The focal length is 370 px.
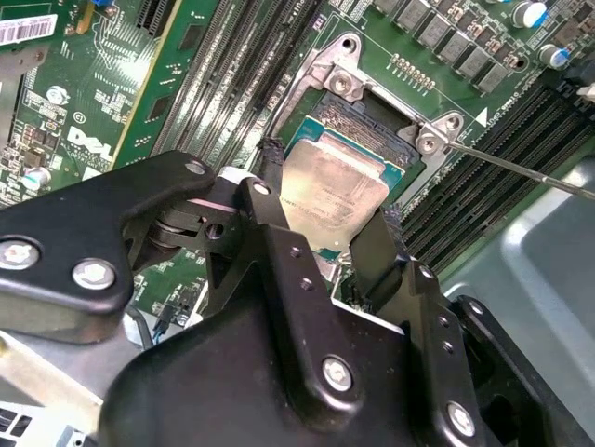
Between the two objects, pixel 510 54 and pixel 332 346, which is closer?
pixel 332 346

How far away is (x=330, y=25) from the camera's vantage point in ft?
0.455

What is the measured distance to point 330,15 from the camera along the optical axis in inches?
5.39

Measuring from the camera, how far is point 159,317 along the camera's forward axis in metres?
0.224

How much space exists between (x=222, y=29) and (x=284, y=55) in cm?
2.5

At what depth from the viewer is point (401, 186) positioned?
0.176 meters

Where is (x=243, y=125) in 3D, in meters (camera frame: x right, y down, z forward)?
(-0.023, -0.042, 0.159)

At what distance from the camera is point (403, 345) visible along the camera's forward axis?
88mm

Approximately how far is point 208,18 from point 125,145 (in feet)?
0.182

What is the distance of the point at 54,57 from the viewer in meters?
0.148

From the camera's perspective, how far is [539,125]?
0.154m

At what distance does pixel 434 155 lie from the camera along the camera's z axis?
165 millimetres

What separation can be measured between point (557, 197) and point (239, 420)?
0.601 ft

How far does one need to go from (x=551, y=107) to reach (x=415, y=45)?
0.207 feet

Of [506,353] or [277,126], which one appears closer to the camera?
[506,353]

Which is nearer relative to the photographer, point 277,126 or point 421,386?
point 421,386

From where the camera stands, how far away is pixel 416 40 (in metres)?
0.141

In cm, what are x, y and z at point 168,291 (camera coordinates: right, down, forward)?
(-7.6, 4.2, 21.9)

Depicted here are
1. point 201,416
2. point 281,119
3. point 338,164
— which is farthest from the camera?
point 281,119

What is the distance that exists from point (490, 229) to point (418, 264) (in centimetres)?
8.6

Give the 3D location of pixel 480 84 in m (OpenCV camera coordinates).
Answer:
(0.072, -0.054, 0.143)

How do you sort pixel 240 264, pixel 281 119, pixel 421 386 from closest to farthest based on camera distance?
pixel 421 386
pixel 240 264
pixel 281 119

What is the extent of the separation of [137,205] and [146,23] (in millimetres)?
88
